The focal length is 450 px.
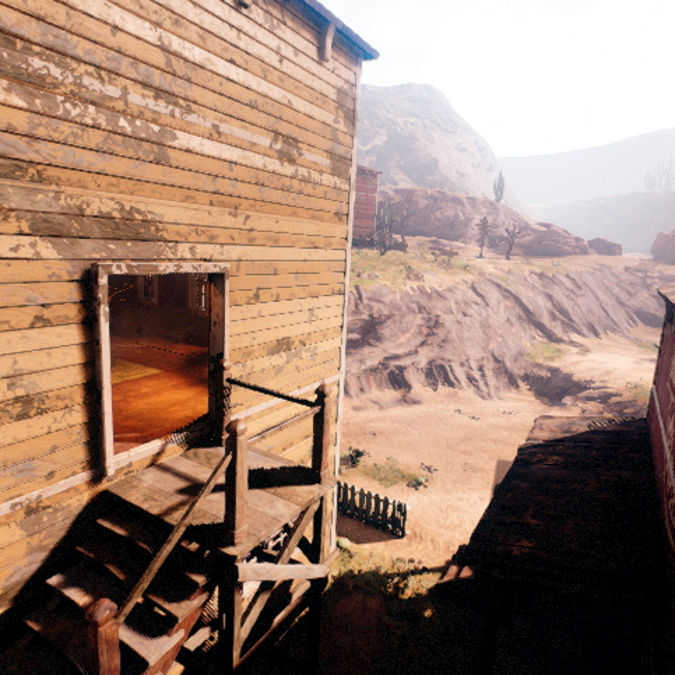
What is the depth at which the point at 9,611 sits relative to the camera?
4.73m

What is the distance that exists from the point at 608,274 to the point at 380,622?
41378 mm

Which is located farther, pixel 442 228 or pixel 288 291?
pixel 442 228

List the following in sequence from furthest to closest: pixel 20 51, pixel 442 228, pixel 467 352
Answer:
1. pixel 442 228
2. pixel 467 352
3. pixel 20 51

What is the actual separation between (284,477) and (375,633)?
5.78m

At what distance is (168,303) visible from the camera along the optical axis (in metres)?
11.8

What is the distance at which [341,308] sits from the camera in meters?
8.81

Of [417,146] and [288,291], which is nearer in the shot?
[288,291]

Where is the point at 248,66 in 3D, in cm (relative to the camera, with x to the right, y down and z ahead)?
(-116, -361, 595)

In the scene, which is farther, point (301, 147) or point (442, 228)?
point (442, 228)

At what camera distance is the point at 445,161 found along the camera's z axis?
68.2m

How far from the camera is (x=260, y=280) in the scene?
683cm

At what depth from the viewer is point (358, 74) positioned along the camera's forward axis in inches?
314

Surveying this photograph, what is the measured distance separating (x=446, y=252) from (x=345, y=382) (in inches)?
735

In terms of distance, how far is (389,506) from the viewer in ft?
44.2

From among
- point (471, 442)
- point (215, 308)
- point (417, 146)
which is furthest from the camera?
point (417, 146)

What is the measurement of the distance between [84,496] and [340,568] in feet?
22.5

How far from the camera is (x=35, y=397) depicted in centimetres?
459

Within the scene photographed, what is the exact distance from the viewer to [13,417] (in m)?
4.45

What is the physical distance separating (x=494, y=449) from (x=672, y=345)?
36.0 ft

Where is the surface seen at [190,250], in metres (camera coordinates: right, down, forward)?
(-1.80, -1.09, 5.73)

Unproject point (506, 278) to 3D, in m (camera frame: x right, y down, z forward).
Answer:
(12.33, -4.27, 31.30)

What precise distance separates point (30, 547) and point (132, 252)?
3.13 meters
